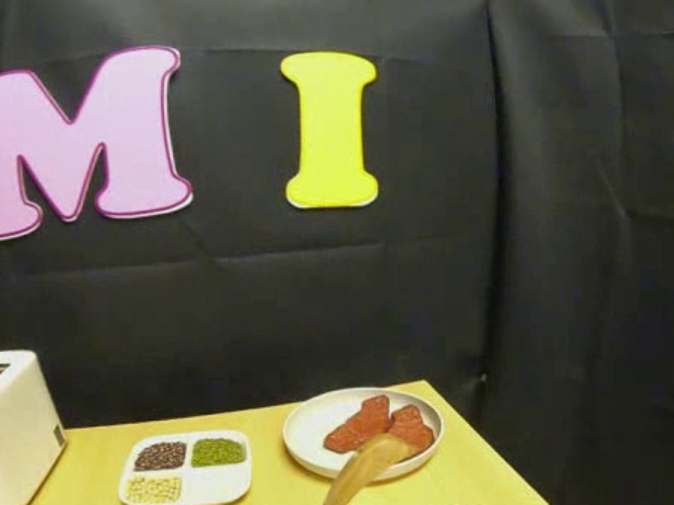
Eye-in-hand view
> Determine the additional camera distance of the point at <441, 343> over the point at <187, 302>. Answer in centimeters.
Roughly 20.1 cm farther from the camera.
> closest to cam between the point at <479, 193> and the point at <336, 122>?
I'd say the point at <336, 122>.
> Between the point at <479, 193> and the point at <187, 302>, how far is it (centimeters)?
It's about 59.5 cm.
